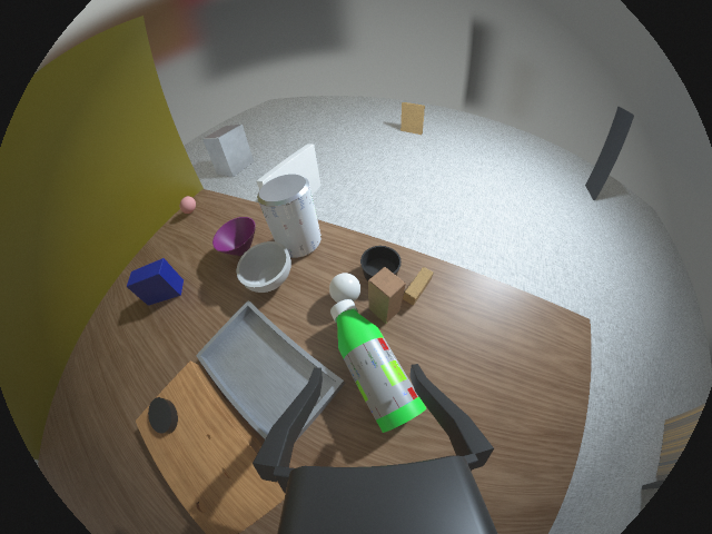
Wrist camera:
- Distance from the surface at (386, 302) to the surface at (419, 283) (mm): 75
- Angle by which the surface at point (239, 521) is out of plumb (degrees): 90
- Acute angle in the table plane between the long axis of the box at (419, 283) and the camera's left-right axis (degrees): 52
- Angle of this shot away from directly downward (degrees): 37
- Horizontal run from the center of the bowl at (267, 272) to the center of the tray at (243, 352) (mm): 144
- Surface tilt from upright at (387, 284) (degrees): 90
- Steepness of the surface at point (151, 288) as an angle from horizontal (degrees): 90
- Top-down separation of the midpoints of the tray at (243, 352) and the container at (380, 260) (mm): 208
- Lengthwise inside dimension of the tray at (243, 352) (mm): 154
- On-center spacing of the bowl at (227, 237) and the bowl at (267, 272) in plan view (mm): 95
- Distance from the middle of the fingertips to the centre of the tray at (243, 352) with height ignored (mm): 124
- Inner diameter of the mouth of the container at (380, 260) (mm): 50
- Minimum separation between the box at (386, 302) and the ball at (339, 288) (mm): 15
